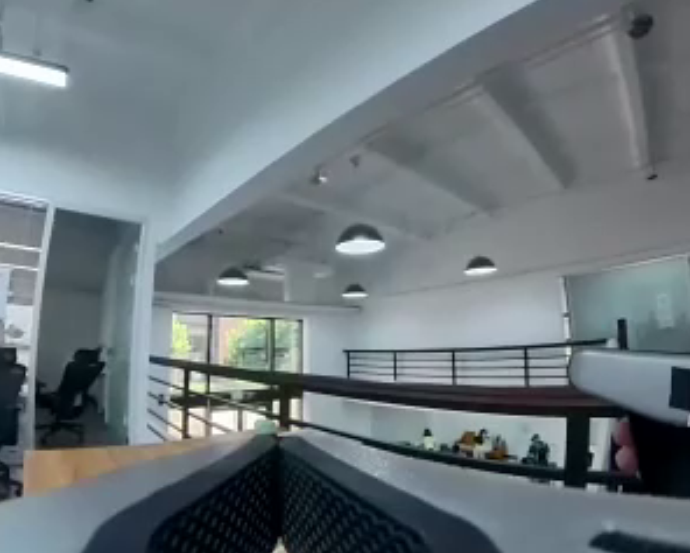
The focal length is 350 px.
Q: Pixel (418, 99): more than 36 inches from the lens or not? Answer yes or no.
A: Yes
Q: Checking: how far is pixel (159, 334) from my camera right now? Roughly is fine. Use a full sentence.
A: In camera coordinates, pixel (159, 334) has a depth of 576 centimeters.
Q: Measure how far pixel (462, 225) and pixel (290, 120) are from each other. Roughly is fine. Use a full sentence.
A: The actual distance between pixel (462, 225) and pixel (290, 120) is close to 614 centimeters.
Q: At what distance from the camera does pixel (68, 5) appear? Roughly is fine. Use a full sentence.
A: The distance between the lens and pixel (68, 5) is 178 centimeters.
